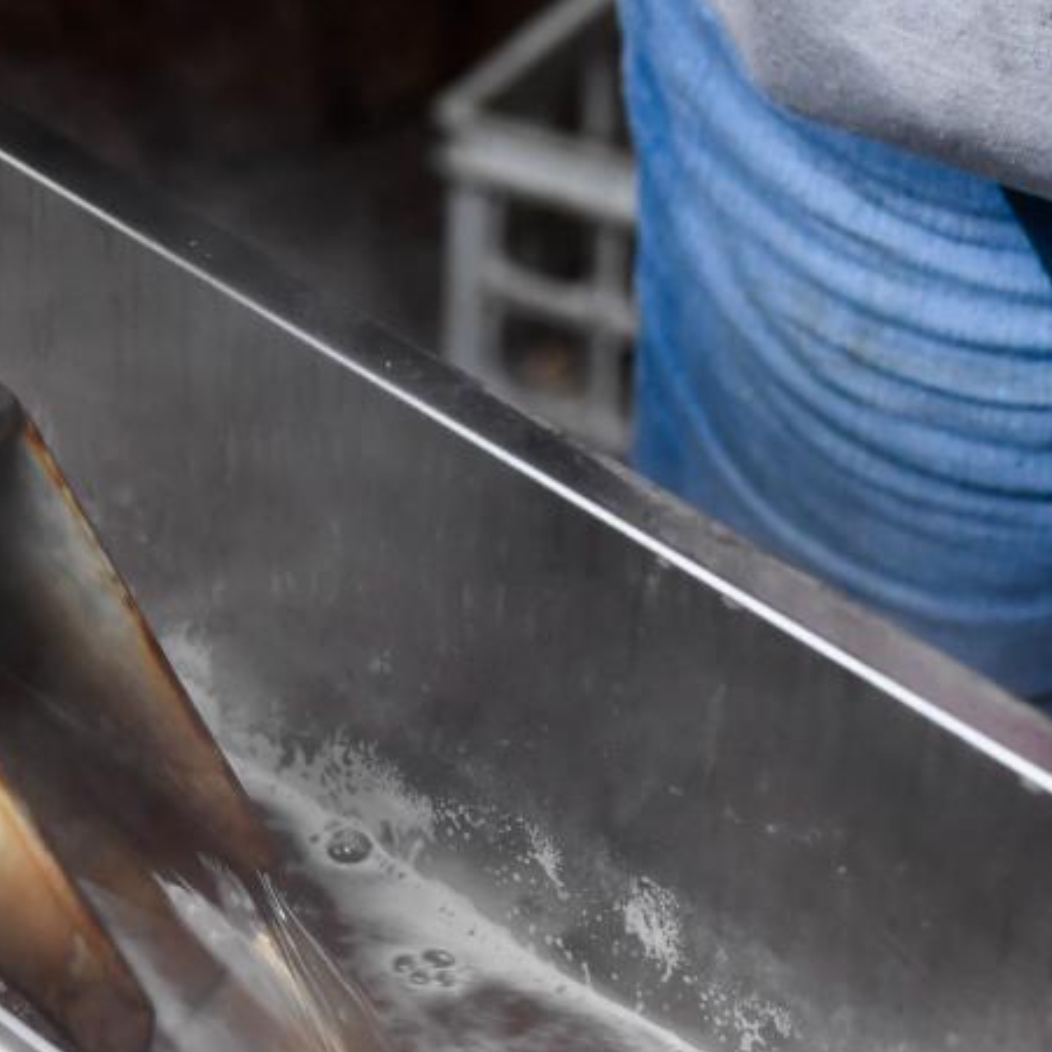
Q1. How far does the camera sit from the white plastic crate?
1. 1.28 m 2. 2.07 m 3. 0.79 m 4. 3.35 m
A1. 2

